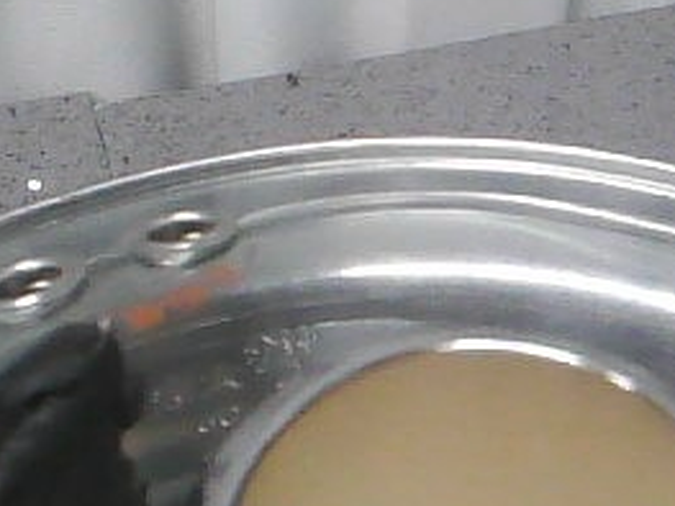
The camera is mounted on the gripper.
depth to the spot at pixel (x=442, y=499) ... 77 millimetres
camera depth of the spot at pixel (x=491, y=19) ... 505 millimetres
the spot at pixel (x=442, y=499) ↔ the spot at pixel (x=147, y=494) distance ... 32 millimetres
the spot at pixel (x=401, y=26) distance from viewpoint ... 495 millimetres
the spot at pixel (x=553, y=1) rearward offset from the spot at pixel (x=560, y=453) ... 431 millimetres
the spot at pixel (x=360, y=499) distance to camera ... 77 millimetres
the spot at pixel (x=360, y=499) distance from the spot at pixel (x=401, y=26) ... 431 millimetres
